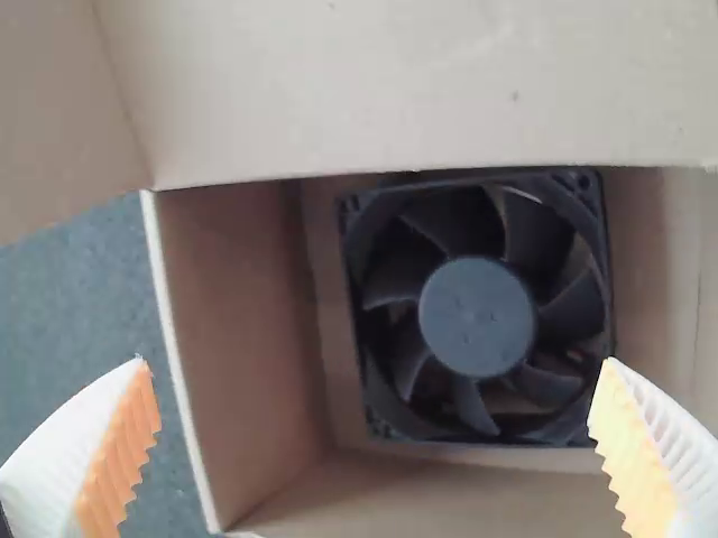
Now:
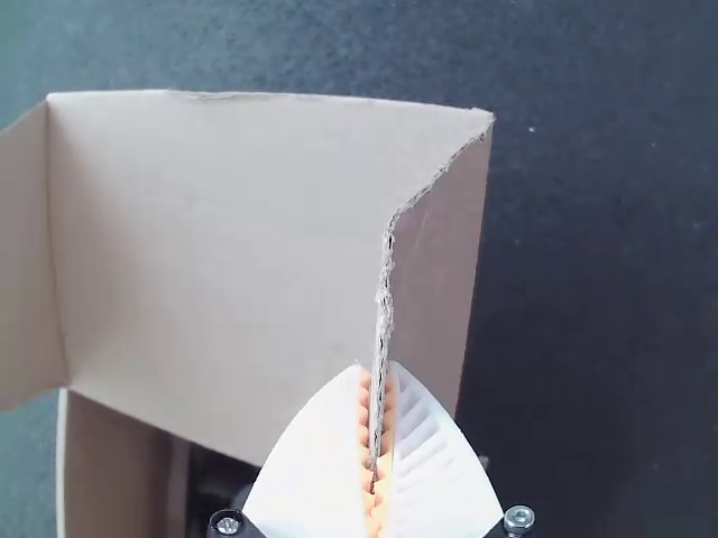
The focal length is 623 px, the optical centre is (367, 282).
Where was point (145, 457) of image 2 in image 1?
[280, 289]
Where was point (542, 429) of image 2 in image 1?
out of view
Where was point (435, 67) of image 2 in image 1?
out of view
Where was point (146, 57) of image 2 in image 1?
out of view
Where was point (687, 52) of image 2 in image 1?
out of view
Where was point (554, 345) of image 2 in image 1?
out of view
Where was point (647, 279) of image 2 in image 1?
out of view
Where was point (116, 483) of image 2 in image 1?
[248, 329]
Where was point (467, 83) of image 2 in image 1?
out of view
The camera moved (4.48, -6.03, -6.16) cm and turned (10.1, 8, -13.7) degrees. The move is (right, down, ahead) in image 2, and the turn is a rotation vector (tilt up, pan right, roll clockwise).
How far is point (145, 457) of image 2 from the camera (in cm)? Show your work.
Match in image 1: (280, 289)
Lens distortion: too large to triangulate
Estimated depth ≈ 29.5 cm
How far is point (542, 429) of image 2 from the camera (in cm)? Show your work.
Match in image 1: out of view, so can't triangulate
Estimated depth ≈ 26.3 cm
